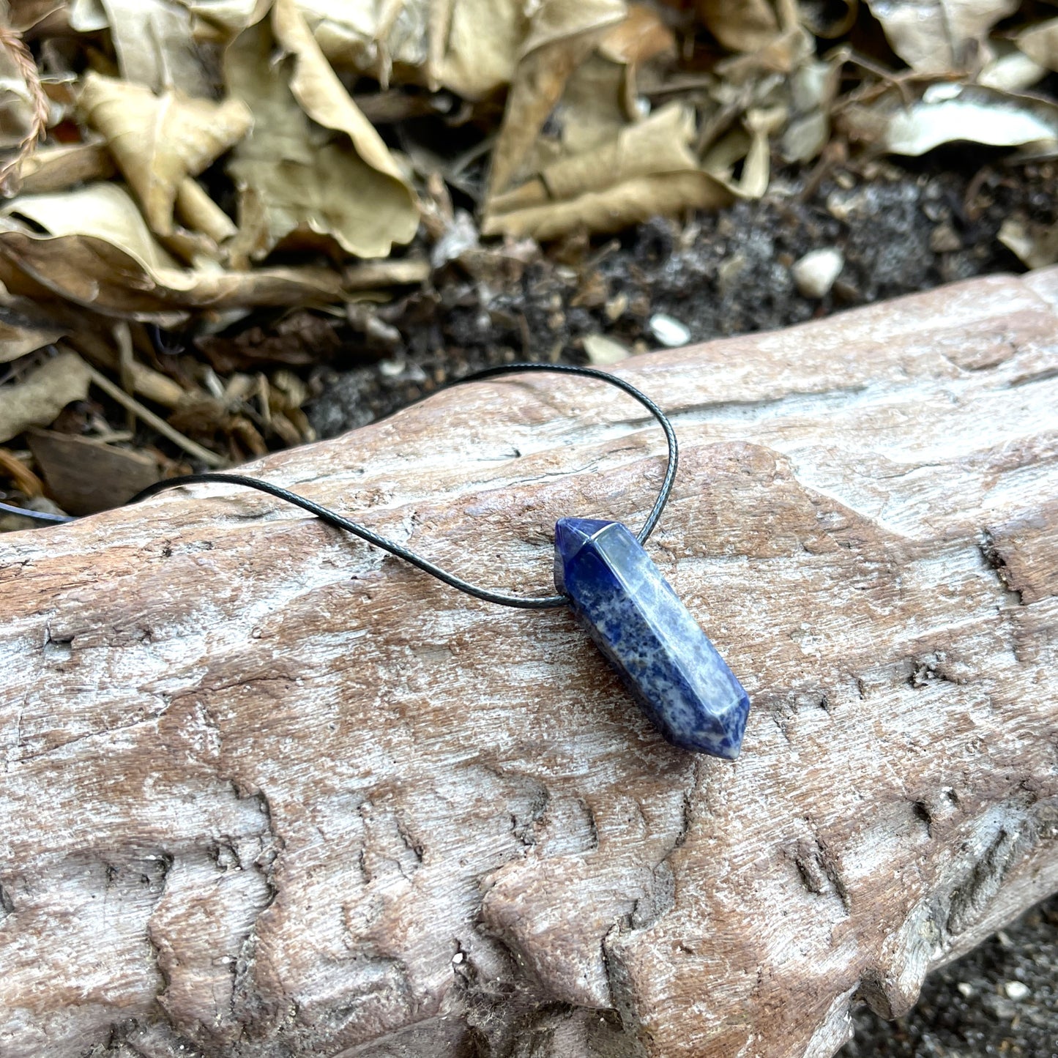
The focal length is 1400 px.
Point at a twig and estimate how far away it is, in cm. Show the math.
Location: (154, 419)
Endpoints: (85, 365), (222, 466)
Apparent span = sqrt((222 - 85)^2 + (466 - 365)^2) = 170 px
Actual span ≈ 3.1 cm
Distance = focal length * actual span / apparent span = 1400 * 3.1 / 170 = 25.5 cm
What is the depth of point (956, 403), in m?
0.230
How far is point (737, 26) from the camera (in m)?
0.287
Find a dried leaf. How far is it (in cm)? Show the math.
Location: (613, 206)
Endpoints: (482, 228), (720, 187)
Apparent span = sqrt((720 - 482)^2 + (228 - 187)^2) = 242 px
Actual span ≈ 4.8 cm
Distance = focal length * actual span / apparent span = 1400 * 4.8 / 242 = 27.8 cm
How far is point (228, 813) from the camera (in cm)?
18.8
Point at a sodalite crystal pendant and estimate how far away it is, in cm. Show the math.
Location: (649, 637)
Endpoints: (563, 518), (736, 755)
Apparent span = sqrt((736 - 563)^2 + (755 - 518)^2) = 293 px
Actual span ≈ 4.0 cm
Distance = focal length * actual span / apparent span = 1400 * 4.0 / 293 = 19.1 cm
